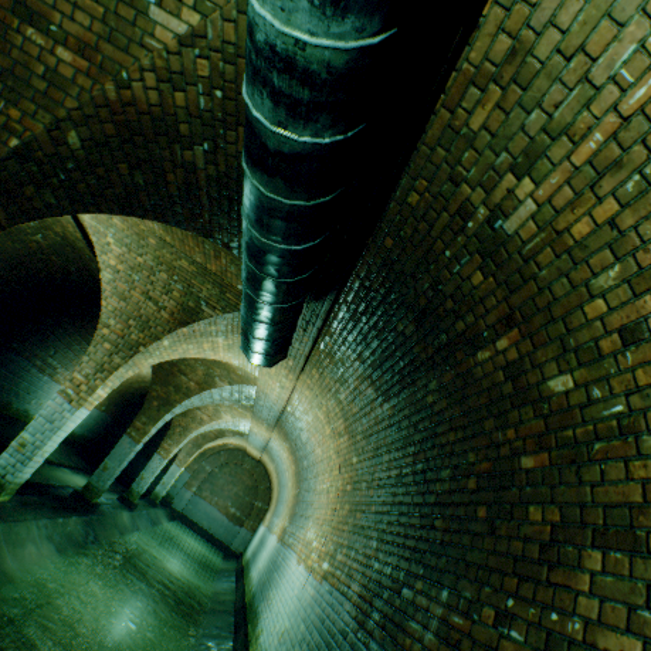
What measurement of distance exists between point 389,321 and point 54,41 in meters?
3.58

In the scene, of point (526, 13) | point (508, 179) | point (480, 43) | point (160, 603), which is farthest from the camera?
point (160, 603)

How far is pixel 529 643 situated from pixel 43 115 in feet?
14.3

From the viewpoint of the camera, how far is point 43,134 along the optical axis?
3.25 m

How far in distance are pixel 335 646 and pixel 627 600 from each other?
3.74 m

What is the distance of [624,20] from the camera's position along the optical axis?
165 cm

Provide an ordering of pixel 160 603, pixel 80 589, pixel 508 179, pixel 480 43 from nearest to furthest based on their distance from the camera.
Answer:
pixel 480 43, pixel 508 179, pixel 80 589, pixel 160 603

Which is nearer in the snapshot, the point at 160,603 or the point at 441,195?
the point at 441,195

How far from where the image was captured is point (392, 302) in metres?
4.37

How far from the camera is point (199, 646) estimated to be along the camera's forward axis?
29.9 feet

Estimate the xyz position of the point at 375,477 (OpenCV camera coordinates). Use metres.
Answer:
(0.64, 1.90, 5.99)

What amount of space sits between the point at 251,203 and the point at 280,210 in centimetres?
23

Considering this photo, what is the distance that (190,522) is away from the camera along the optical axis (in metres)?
25.4

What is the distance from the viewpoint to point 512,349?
293 cm

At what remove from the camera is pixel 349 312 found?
5309 mm

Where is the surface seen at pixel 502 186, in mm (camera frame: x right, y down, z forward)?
(1031, -815, 2553)

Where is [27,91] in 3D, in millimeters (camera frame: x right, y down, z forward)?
(-2164, -1711, 3183)

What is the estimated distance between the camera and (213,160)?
3.90m

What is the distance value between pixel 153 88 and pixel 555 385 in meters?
3.31

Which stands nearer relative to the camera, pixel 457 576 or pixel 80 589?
pixel 457 576

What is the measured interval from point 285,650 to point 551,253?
6.39 m

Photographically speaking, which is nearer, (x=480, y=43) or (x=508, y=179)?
(x=480, y=43)

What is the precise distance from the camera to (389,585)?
169 inches
